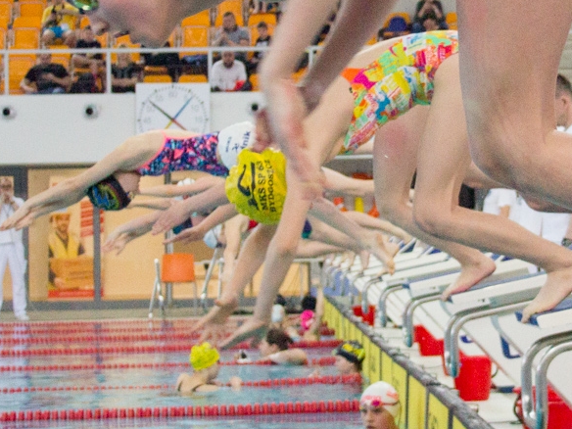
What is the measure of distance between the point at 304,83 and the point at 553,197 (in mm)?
667

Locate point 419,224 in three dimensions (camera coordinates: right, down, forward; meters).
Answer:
(0.42, 0.03, 4.67)

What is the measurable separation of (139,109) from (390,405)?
958cm

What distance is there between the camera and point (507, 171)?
2.42 metres

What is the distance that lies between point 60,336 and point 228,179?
10.1m

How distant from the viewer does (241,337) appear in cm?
650

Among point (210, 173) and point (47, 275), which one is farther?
point (47, 275)

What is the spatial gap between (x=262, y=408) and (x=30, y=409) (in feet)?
5.08

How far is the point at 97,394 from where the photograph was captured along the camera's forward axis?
413 inches

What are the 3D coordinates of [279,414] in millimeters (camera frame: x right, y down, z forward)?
(-30, 1222, 9174)

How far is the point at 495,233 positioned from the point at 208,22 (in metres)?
14.3

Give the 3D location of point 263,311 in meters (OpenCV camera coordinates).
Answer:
(-0.09, 0.40, 6.19)

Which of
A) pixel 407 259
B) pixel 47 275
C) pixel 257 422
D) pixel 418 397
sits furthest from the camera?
pixel 47 275

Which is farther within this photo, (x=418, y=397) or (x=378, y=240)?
(x=378, y=240)

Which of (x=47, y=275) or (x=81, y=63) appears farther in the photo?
(x=47, y=275)

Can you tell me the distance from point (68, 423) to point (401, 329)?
2988mm

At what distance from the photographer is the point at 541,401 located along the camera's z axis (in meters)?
3.57

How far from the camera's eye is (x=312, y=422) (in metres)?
8.80

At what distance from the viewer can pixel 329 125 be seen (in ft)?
17.3

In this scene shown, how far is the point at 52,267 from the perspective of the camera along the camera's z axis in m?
20.2

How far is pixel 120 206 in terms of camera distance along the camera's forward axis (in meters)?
7.20

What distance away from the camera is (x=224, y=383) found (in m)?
10.9

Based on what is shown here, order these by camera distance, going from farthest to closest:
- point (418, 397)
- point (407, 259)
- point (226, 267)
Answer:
point (226, 267) → point (407, 259) → point (418, 397)
